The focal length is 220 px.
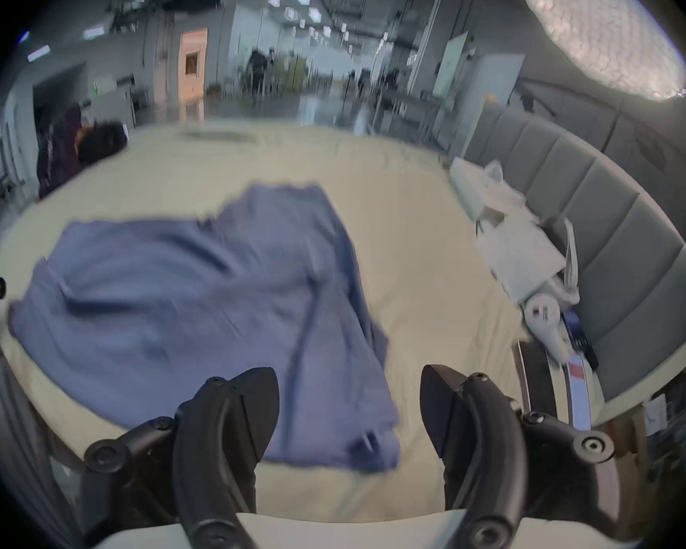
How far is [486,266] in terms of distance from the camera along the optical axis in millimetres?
380

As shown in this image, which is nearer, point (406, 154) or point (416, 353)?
point (416, 353)

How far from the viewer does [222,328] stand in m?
0.21

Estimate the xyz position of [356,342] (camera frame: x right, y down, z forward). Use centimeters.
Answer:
(1.4, 7.5, 23.7)

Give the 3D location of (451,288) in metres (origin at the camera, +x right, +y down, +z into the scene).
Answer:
(0.168, 0.022, 0.320)

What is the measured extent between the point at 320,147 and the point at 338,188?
27.3 centimetres

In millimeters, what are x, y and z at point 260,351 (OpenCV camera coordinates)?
(-84, 78, 210)

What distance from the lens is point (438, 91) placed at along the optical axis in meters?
2.74

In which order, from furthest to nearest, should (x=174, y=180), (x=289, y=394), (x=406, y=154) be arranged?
(x=406, y=154)
(x=174, y=180)
(x=289, y=394)

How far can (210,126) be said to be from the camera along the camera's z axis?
67.8cm

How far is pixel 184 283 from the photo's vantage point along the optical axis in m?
0.23

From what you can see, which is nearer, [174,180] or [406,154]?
[174,180]

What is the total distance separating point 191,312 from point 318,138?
0.69m

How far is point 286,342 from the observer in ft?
0.73

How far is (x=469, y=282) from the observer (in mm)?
338

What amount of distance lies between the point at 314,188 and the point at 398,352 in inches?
13.03

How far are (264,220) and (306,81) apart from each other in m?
6.60

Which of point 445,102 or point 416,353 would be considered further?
point 445,102

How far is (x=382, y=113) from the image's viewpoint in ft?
9.58

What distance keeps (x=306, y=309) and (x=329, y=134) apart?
0.74m

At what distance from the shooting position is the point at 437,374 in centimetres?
9.2

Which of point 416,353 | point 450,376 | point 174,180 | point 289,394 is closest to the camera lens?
point 450,376

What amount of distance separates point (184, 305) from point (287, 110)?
4.44m
